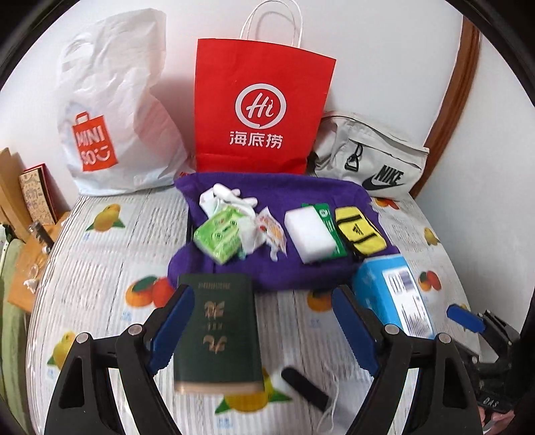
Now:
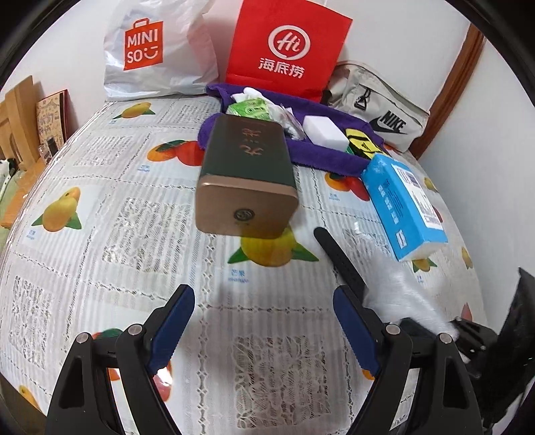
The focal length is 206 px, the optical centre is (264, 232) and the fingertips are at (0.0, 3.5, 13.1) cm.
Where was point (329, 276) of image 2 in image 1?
[302, 411]
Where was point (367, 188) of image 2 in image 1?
[355, 295]
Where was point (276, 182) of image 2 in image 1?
[244, 381]
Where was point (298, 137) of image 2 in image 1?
[277, 247]
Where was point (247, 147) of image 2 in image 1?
[211, 339]
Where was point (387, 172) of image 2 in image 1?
[375, 287]
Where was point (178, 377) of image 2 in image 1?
out of view
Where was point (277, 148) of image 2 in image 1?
[243, 332]
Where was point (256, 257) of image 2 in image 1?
[238, 405]
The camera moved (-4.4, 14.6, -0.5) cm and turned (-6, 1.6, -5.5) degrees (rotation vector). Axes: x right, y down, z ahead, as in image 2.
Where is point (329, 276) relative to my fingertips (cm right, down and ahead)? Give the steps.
Match in image 1: (302, 411)
Lens distortion: too large to triangulate
Depth by eye ~ 19.3 cm
Right of the camera ~ 6.4 cm
Down from the camera ~ 4.4 cm
Offset = (right, down, depth) - fingertips = (6.4, 4.4, 19.3) - (0.0, 3.5, 13.1) = (6.4, 0.9, 6.2) cm
Would closing now pinch that exact spot? no
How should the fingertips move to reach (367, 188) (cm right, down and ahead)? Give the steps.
Match in image 1: (355, 295)
Lens distortion: too large to triangulate
Depth by eye ~ 29.1 cm
Right of the camera ~ 16.4 cm
Down from the camera ~ -7.0 cm
Offset = (right, down, depth) - fingertips = (16.4, -7.0, 29.1) - (0.0, 3.5, 13.1) = (16.4, -10.5, 16.0) cm
Would closing now pinch that exact spot? no
